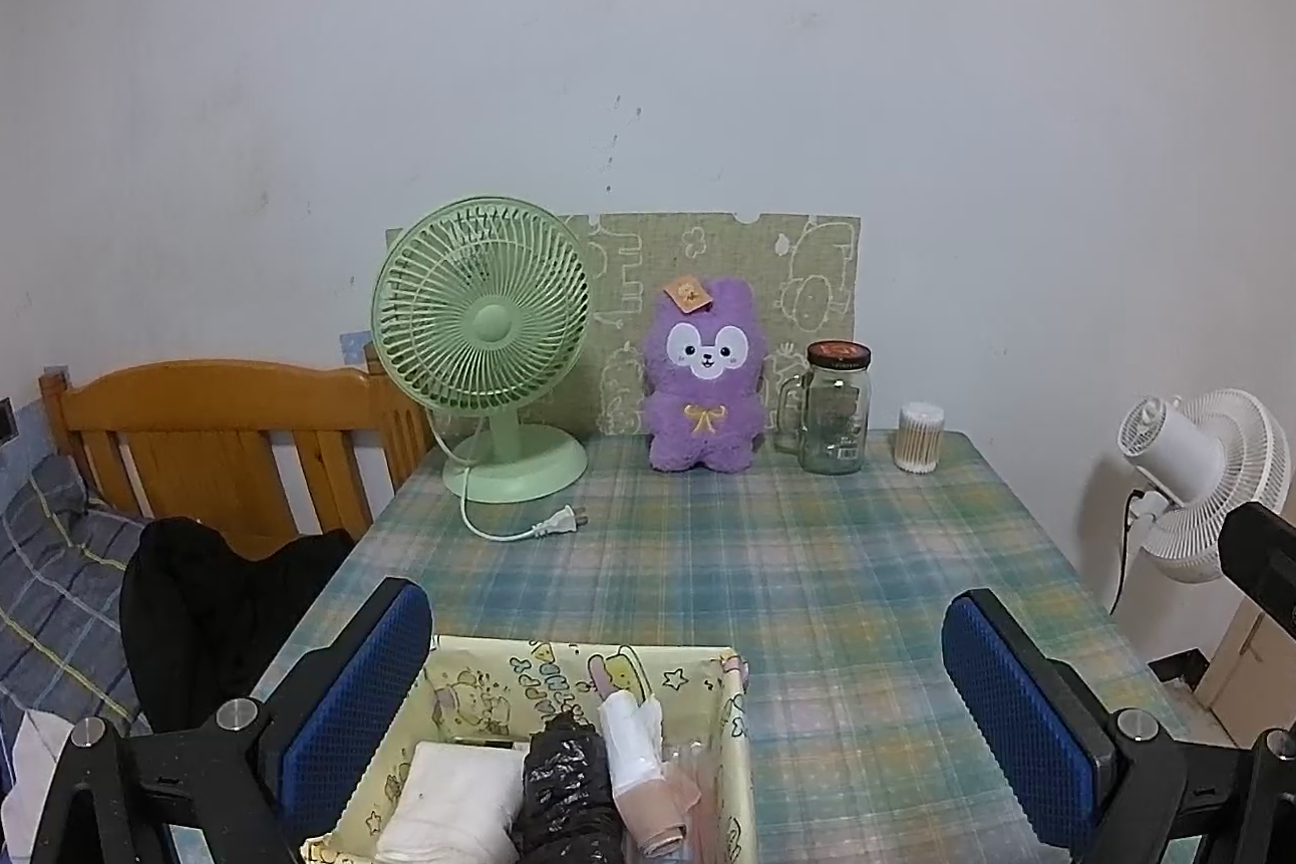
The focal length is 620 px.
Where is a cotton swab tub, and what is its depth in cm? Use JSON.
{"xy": [920, 437], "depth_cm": 67.5}
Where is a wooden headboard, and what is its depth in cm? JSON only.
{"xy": [216, 429], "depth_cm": 77.7}
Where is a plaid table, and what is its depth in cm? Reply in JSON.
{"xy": [777, 570], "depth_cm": 53.2}
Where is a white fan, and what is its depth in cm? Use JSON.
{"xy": [1199, 470], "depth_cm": 60.8}
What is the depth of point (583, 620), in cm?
47.4
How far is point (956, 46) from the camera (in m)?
0.614
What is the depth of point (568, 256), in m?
0.560
